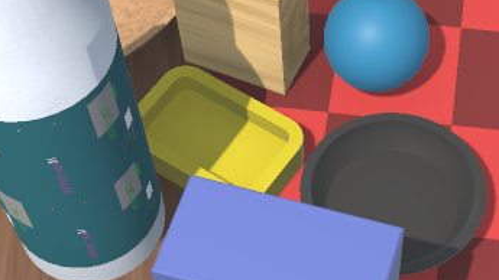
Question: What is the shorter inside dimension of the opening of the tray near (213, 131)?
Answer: 4 cm

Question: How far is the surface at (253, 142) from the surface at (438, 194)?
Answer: 8 cm

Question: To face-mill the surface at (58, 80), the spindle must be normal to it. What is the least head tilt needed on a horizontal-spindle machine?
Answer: 0 deg

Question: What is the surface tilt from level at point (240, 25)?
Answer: 90 deg

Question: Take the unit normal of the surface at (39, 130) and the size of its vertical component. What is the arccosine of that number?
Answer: 90 deg

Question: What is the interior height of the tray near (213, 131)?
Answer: 1 cm

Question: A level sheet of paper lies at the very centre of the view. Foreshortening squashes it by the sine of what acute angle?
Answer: 56 deg

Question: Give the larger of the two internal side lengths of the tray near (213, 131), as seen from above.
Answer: 6 cm

